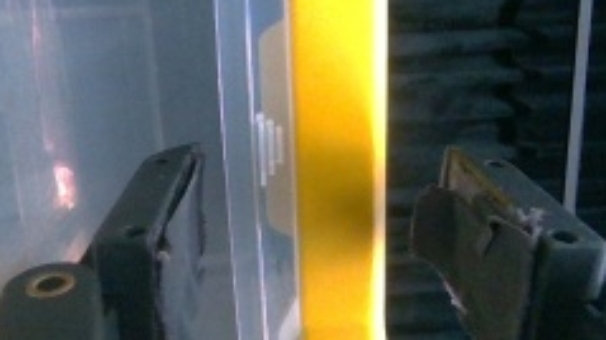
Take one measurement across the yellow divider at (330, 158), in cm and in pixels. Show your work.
Physical size ≈ 1.6 cm
Endpoints: (297, 158), (384, 158)
Apparent size = 384 - 297 = 87 px
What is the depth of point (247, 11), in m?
0.098
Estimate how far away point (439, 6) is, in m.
2.064
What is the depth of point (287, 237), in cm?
10.6
